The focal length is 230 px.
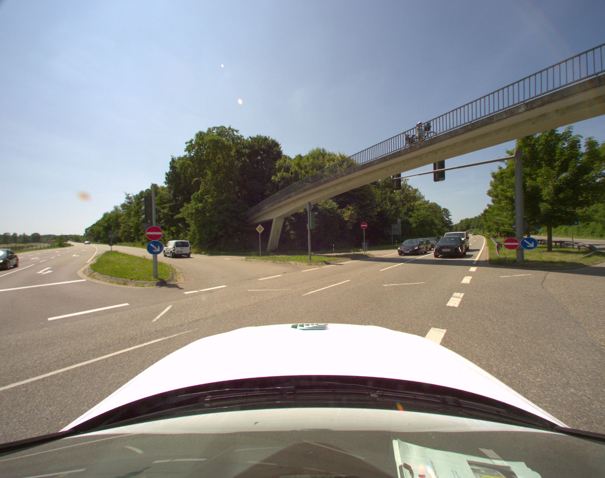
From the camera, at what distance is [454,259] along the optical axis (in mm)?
14526

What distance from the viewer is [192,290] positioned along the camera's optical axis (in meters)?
7.72

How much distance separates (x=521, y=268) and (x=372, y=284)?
23.3 ft

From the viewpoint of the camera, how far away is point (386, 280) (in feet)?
26.6

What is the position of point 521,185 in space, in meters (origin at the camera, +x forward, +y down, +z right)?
(16.02, -3.62, 15.17)

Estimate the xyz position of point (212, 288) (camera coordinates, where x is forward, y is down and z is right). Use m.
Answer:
(8.07, 1.78, -3.36)

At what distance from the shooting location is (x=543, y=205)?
562 inches

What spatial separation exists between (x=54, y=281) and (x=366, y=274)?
14.2 meters

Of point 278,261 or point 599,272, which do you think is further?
point 278,261

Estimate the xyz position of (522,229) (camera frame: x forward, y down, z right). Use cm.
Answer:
(2408, -84, 2298)

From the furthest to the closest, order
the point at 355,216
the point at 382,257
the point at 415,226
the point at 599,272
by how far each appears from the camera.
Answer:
the point at 415,226, the point at 355,216, the point at 382,257, the point at 599,272

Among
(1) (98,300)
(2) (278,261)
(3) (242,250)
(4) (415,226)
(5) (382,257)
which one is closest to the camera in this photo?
(1) (98,300)

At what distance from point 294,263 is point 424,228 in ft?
191

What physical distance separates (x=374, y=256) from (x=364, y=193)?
58.8 ft

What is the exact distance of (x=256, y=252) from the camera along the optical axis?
28.7 meters

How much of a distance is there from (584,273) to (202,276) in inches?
603

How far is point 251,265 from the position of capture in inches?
589

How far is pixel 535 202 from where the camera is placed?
1596cm

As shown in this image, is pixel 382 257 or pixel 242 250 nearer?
pixel 382 257

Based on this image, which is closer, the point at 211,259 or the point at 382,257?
the point at 382,257

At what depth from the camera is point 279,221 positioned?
1108 inches

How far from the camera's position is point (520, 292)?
570 cm

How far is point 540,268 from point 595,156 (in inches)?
438
